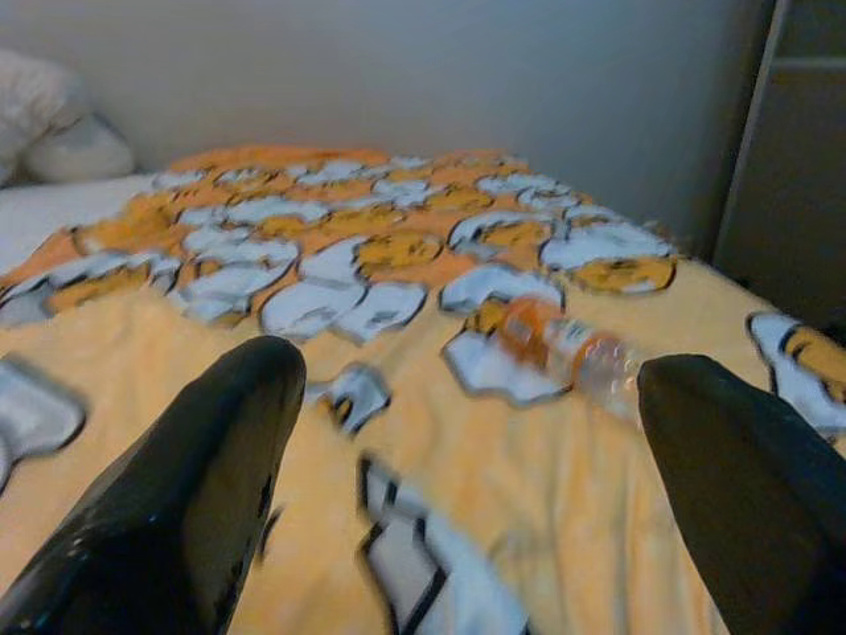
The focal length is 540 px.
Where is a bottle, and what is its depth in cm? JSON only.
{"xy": [586, 357], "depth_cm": 39.5}
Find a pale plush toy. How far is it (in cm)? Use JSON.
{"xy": [50, 131], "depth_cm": 111.4}
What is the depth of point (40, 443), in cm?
31.8
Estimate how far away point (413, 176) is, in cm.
105.0
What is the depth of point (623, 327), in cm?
48.3
